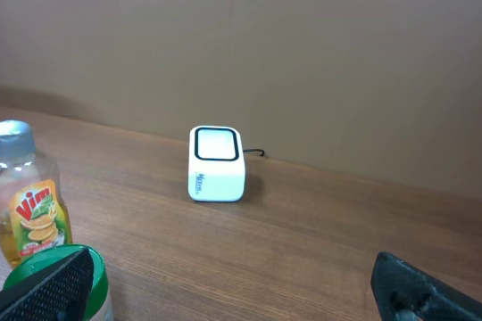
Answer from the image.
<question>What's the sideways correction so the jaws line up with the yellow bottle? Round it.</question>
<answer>About 0.19 meters to the left, I think.</answer>
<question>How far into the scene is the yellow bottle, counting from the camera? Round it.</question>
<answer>About 0.26 meters.</answer>
